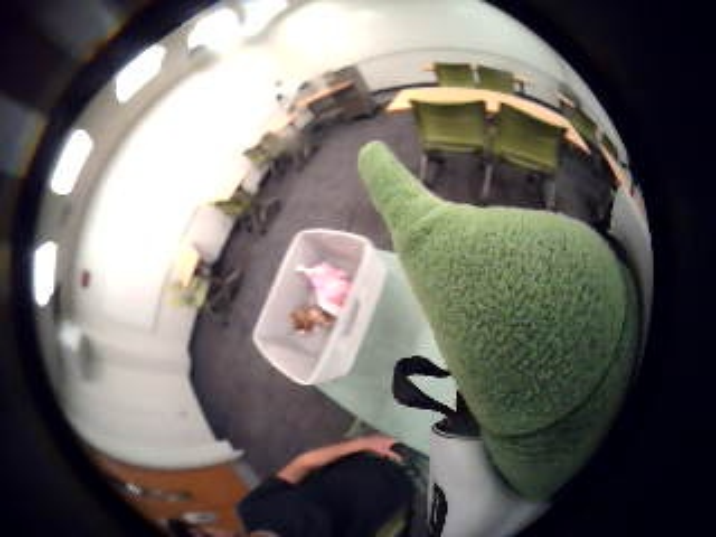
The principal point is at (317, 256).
Is the camera more than 70 inches away from point column 381, row 229? True or false? Answer: False.
Please tell me the depth of point column 316, row 392 as seen from the camera. No need to be exact. Answer: Close to 44 inches.
Depth reading at point column 287, row 316? No need to be exact. Answer: It's roughly 21 inches from the lens.
distance from point column 291, row 280 to point column 390, row 305? No need to be exact. Answer: About 12 inches, straight-line.
Give me the range from the camera to point column 390, row 305. No need to be exact. Answer: About 17 inches from the camera.
Which has more distance from the camera: point column 247, row 385 or point column 291, row 280? Answer: Point column 247, row 385 is the more distant one.
Depth to point column 312, row 215, please. No need to be exact. Answer: It's roughly 75 inches from the lens.
